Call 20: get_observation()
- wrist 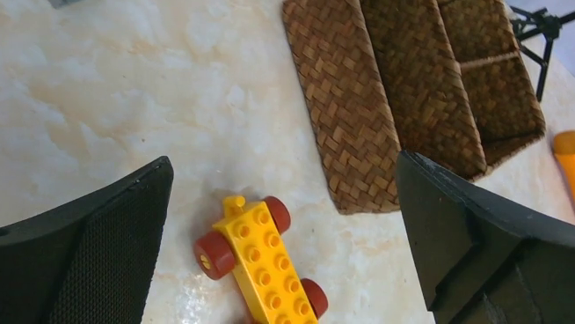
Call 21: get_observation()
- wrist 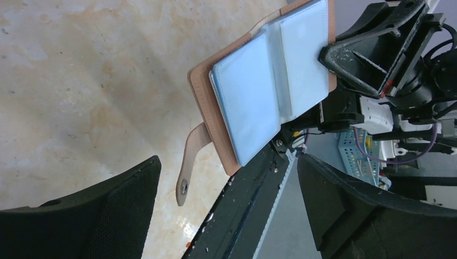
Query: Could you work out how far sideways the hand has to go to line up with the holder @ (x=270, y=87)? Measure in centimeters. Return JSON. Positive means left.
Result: {"left_cm": -3.1}
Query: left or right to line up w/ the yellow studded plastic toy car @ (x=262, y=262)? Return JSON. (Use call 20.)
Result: {"value": "left"}
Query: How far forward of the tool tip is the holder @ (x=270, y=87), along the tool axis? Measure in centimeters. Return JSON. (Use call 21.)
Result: {"value_cm": 6.6}
